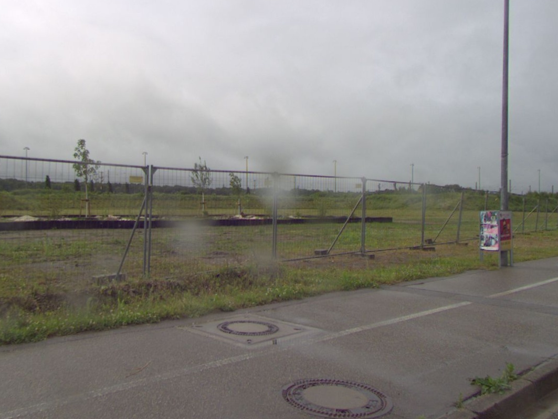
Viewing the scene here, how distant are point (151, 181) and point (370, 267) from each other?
17.2 ft

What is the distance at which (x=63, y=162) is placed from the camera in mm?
7033

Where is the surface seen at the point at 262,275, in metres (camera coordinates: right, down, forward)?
(-0.29, 1.02, 8.40)

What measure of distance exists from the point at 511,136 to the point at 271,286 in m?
7.75

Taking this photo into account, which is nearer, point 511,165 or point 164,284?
point 164,284

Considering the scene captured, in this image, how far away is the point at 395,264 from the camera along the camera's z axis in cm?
1183

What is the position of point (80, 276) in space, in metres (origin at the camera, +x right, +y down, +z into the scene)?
(-3.74, 1.23, 9.43)

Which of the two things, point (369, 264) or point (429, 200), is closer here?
point (369, 264)

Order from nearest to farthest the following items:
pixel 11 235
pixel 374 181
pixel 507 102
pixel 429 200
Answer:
pixel 507 102 → pixel 374 181 → pixel 429 200 → pixel 11 235

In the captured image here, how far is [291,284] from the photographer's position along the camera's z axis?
26.7 ft

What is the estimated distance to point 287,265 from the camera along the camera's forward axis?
10585mm

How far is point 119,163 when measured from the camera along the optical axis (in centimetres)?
777

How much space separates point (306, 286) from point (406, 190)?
27.1ft

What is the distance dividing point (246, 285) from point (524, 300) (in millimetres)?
3944

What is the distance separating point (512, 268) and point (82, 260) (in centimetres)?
963

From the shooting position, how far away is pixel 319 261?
40.6 ft

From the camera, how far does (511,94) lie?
12.7 metres

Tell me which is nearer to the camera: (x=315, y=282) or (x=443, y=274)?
(x=315, y=282)

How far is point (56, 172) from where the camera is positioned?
23.1ft

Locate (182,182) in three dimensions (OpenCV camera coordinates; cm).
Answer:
(-165, -44, 872)

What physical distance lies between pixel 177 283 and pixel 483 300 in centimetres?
439

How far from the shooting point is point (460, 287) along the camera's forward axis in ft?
30.0

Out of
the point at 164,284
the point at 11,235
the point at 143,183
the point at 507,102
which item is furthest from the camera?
the point at 11,235
